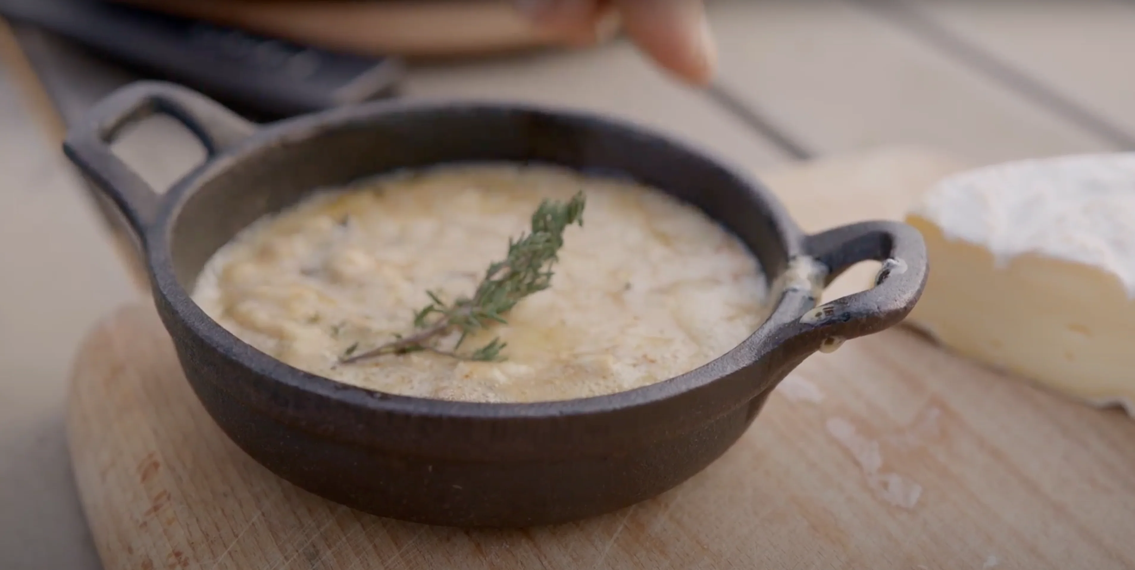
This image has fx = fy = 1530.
Work out how far the small cast iron skillet is from the camera's viewpoint. Give it in inches. Round it. Leave out the unit.
12
Work out how far the thyme sprig is from the camera's viewpoint. Give it in inches. Round it. Leave out the unit.
14
Work out how far the pan's second handle at 132,112 is from the camera's viewpoint. Give it in inches. Round it. Leave out the unit.
15
